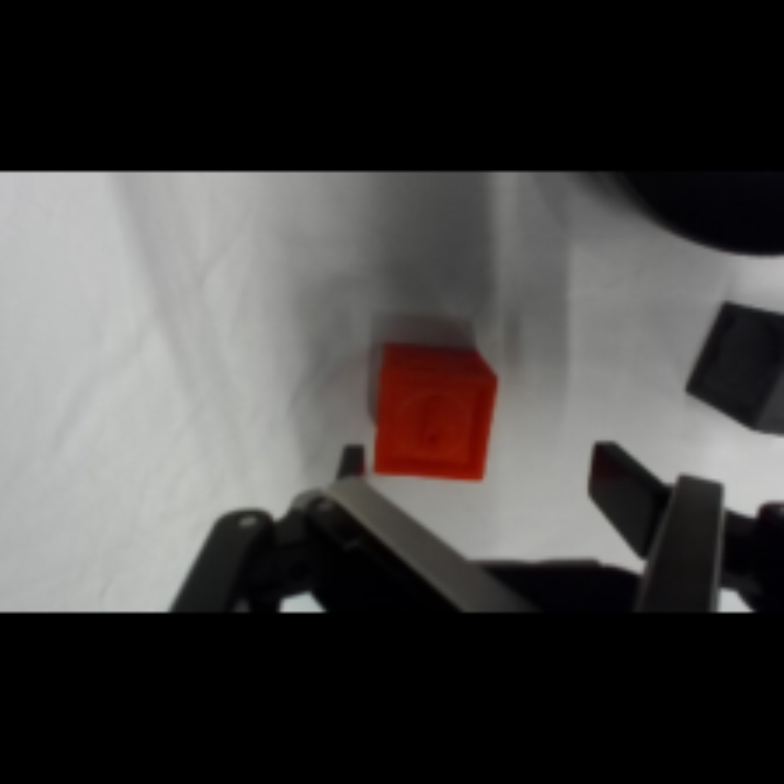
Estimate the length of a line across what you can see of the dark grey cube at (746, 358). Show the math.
Real size ~ 5.7 cm
Opposite edges: (732, 417), (759, 308)
Size in the image = sqrt((759 - 732)**2 + (417 - 308)**2) = 112 px
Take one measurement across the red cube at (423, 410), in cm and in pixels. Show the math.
Real size ~ 5.6 cm
Opposite edges: (375, 407), (490, 416)
Size in the image = sqrt((490 - 375)**2 + (416 - 407)**2) = 115 px
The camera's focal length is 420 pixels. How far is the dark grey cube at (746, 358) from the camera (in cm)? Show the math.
Distance = focal length * real size / size in the image = 420 * 5.7 / 112 = 21.4 cm
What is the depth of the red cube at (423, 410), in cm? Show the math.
Distance = focal length * real size / size in the image = 420 * 5.6 / 115 = 20.5 cm
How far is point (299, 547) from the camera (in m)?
0.10
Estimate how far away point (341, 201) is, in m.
0.22
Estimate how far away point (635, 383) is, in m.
0.25
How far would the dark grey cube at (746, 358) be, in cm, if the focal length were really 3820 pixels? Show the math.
Distance = focal length * real size / size in the image = 3820 * 5.7 / 112 = 194.4 cm
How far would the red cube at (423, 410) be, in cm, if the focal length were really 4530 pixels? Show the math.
Distance = focal length * real size / size in the image = 4530 * 5.6 / 115 = 220.6 cm
